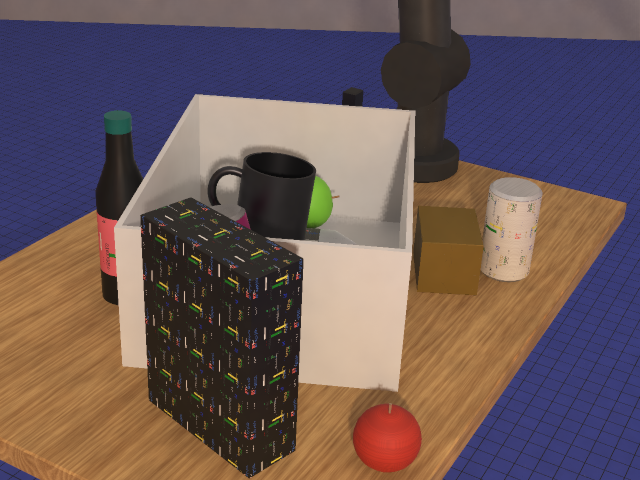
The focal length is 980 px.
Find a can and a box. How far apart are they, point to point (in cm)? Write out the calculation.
Can: at (510, 229), depth ≈ 122.9 cm
Box: at (222, 332), depth ≈ 87.8 cm
Gap in the image plane ≈ 33.9 cm
Depth gap = 122.9 - 87.8 = 35.1 cm
Straight-line distance = √(gap in the image plane² + depth gap²) = √(33.9² + 35.1²) = 48.8 cm
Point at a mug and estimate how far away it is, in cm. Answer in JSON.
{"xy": [272, 195], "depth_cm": 110.5}
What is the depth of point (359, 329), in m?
1.020
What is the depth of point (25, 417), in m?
0.987
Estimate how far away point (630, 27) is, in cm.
471.2
